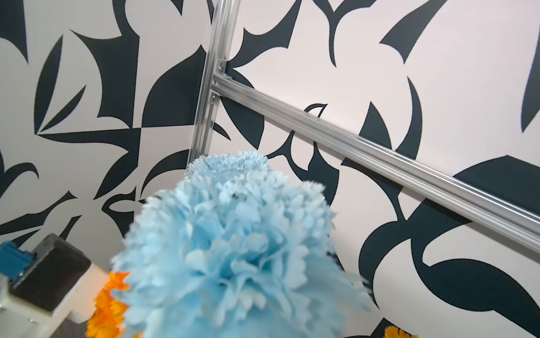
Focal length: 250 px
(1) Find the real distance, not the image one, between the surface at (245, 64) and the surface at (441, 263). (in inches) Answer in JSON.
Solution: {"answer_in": 18.1}
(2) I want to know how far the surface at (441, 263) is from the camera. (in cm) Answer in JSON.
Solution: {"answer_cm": 36.6}
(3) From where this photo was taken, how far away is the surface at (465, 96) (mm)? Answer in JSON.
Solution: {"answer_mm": 318}
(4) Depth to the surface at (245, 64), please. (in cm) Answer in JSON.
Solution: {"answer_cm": 49.9}
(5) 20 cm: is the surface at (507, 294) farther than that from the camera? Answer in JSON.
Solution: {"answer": true}
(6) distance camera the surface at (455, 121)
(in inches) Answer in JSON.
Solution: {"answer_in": 12.9}
